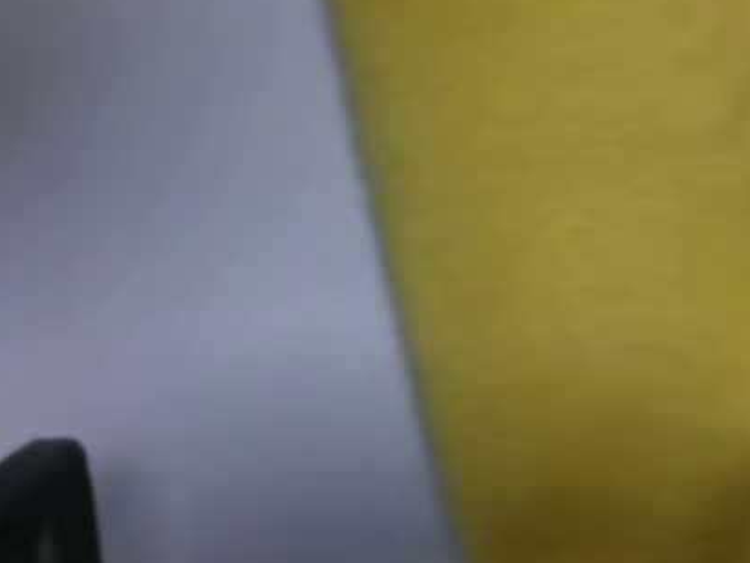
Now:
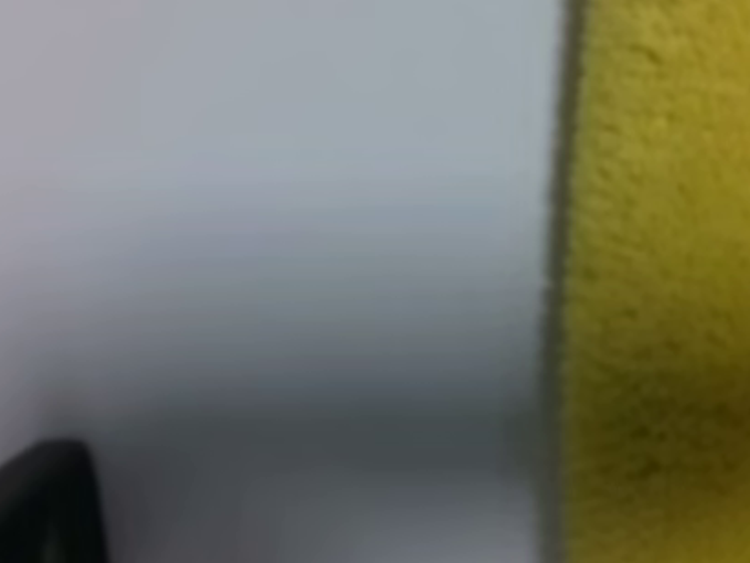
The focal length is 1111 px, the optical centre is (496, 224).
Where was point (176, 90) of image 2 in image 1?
[100, 345]
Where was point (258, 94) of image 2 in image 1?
[152, 334]
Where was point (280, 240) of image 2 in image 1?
[190, 418]
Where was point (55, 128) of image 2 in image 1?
[32, 387]
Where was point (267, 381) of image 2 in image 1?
[206, 509]
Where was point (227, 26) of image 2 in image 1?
[122, 299]
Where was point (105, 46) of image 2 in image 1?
[51, 331]
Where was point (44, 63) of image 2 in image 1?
[17, 350]
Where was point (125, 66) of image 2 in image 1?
[66, 339]
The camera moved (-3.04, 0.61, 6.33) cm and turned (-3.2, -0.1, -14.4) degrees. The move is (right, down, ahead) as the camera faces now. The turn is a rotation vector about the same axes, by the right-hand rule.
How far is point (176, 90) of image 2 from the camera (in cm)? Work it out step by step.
In image 1: (100, 345)
Lens distortion: small
Without the rotation = (100, 345) rotated by (3.2, 0.1, 14.4) degrees = (93, 182)
Disparity in y = 182 − 90 = 92 px
Pixels from centre = 182 − 224 = -42 px
Depth = (focal length × move down − pixels from centre × move ahead) / disparity = (1111 × 0.61 − (-42) × 6.33) / 92 = (677.71 − (-265.86)) / 92 = 943.57 / 92 = 10.3 cm
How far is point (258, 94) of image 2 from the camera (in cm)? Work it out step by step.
In image 1: (152, 334)
Lens distortion: small
Without the rotation = (152, 334) rotated by (3.2, 0.1, 14.4) degrees = (146, 184)
Disparity in x = 146 − 258 = -112 px
Pixels from centre = 146 − 496 = -350 px
Depth = (focal length × move right − pixels from centre × move ahead) / disparity = (1111 × (-3.04) − (-350) × 6.33) / (-112) = (-3377.44 − (-2215.5)) / (-112) = -1161.94 / (-112) = 10.4 cm
